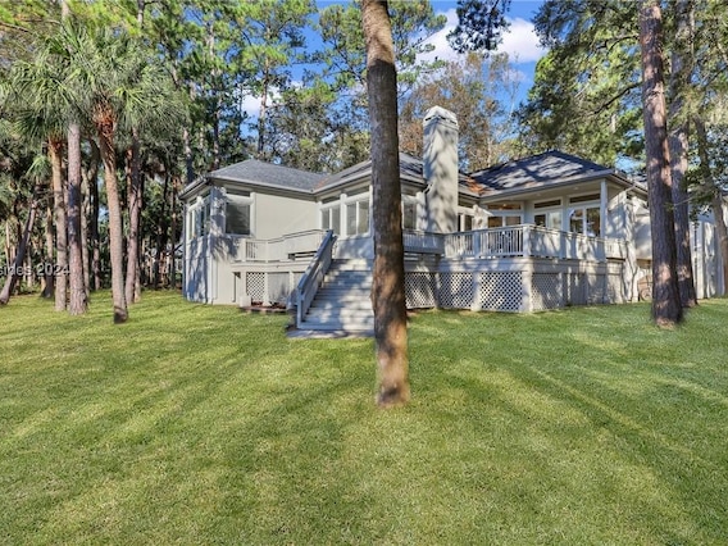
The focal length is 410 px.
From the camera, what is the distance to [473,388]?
4646 millimetres

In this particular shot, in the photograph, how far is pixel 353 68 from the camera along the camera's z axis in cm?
2569

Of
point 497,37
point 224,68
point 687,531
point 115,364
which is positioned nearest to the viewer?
point 687,531

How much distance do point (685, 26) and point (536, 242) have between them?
7061 millimetres

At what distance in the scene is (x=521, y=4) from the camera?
9.74m

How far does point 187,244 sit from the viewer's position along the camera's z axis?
18.1m

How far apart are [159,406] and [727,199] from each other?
23502 mm

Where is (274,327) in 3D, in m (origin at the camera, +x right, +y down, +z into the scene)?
(-1.99, 1.22, 9.24)

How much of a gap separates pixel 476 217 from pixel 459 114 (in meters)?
13.0

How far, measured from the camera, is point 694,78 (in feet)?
36.2

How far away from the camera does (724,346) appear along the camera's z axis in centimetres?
652

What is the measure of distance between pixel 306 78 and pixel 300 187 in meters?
13.7

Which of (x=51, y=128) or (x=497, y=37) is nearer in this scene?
(x=497, y=37)

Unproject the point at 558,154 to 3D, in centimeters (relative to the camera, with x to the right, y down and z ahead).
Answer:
(795, -485, 1632)

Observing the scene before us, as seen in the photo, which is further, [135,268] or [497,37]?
[135,268]

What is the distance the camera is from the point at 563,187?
13798 millimetres

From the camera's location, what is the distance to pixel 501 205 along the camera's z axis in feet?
55.3

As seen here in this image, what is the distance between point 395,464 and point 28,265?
104 feet

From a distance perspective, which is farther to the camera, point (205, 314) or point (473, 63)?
point (473, 63)

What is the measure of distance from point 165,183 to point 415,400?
27746 mm

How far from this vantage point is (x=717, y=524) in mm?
2251

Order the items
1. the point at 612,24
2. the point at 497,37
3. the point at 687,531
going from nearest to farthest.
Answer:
the point at 687,531 → the point at 497,37 → the point at 612,24

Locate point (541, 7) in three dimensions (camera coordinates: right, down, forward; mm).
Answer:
(4995, -7469, 11227)
